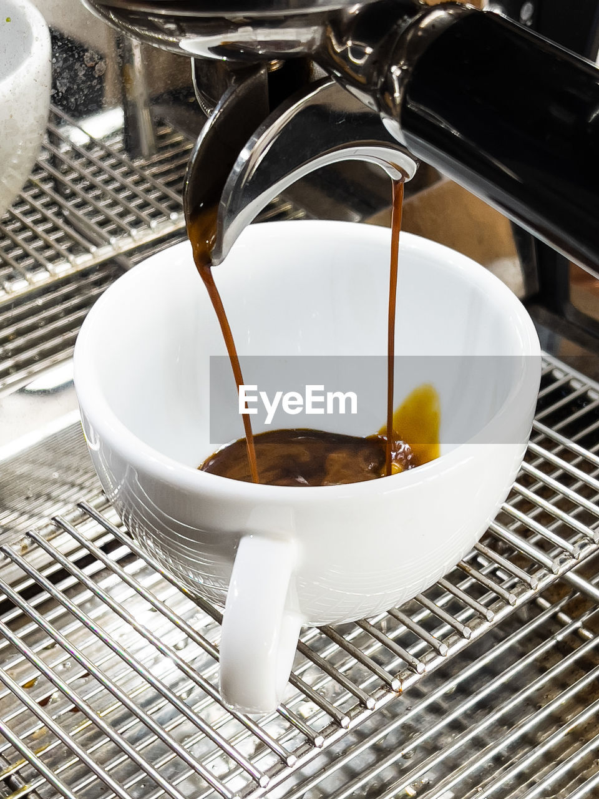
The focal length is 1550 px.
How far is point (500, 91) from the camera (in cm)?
23.8
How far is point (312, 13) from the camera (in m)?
0.249
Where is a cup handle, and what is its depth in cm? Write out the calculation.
Location: (259, 627)
Endpoints: (251, 711), (265, 537)
Size in the image = sqrt((265 - 251)**2 + (711 - 537)**2) = 175 px
Actual size ~ 3.4 cm
Distance from the camera = focal length * actual size / size in the image = 1550 * 3.4 / 175 = 30.1 cm
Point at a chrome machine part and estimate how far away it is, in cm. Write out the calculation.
Location: (291, 155)
Endpoints: (185, 201), (378, 117)
Size in the image = sqrt((378 - 185)**2 + (201 - 117)**2) = 210 px
Actual size ~ 3.8 cm
Distance from the camera = focal length * actual size / size in the image = 1550 * 3.8 / 210 = 28.0 cm
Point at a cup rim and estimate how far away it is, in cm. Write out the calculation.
Location: (259, 491)
Endpoints: (96, 427), (533, 328)
Size in the image = sqrt((533 - 96)**2 + (427 - 328)**2) = 448 px
Actual size ~ 9.2 cm
Distance from the camera = focal length * actual size / size in the image = 1550 * 9.2 / 448 = 31.8 cm
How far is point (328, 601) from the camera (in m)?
0.317
